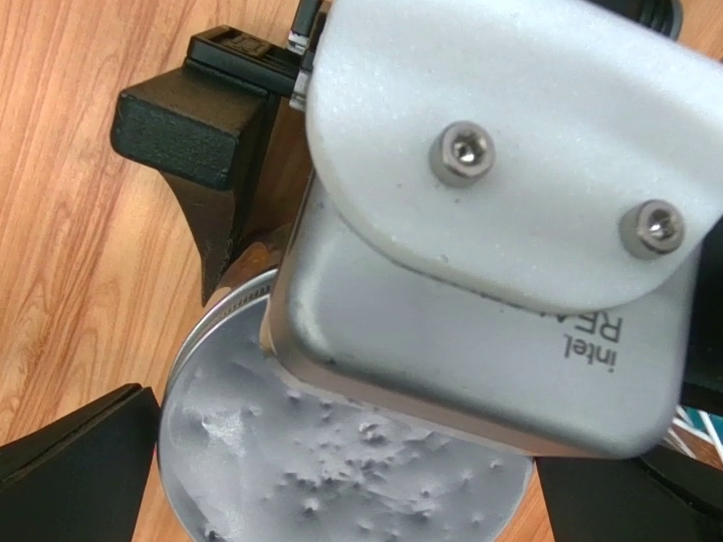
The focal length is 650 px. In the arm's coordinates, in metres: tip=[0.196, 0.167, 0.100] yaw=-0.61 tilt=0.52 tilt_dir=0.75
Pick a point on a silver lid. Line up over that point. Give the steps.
Silver lid: at (339, 505)
Going straight down, the gripper lands at: (340, 405)
Offset right in the picture ≈ -0.001 m
Offset up in the picture ≈ -0.019 m
Picture right, in the arm's axes = (cos(yaw), sin(yaw)) = (cos(-0.61), sin(-0.61)) = (0.820, -0.573)
Picture up, in the arm's axes = (-sin(yaw), cos(yaw)) = (0.573, 0.820)
Move = offset right · picture right + offset up · picture up = -0.001 · (0.820, -0.573) + (-0.019) · (0.573, 0.820) = (-0.012, -0.015) m
Target = tip + move = (0.196, 0.167) + (-0.012, -0.015) = (0.184, 0.152) m
Distance to move = √((-0.012)² + (-0.015)²) = 0.019 m
Lined up before the move (within 0.02 m)? 0.019 < 0.02, so yes
